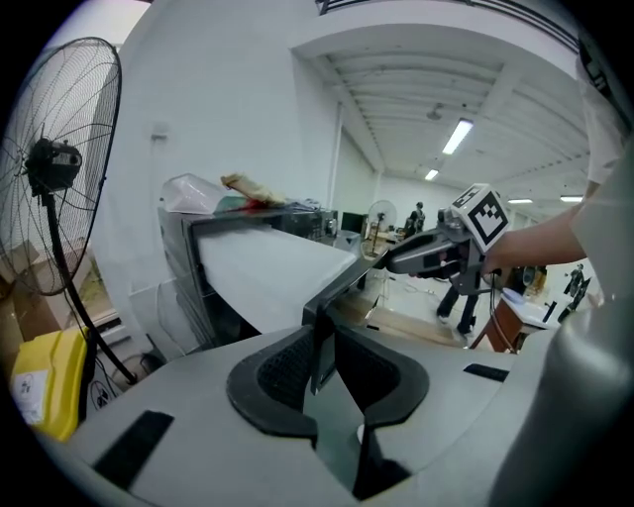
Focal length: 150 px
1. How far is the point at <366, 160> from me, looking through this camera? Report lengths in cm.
367.1
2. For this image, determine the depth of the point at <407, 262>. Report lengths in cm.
21.5
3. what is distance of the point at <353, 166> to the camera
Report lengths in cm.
294.1
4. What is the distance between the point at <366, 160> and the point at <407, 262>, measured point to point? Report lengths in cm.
442.5
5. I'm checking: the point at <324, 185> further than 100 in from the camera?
No.
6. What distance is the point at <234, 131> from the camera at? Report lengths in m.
0.756
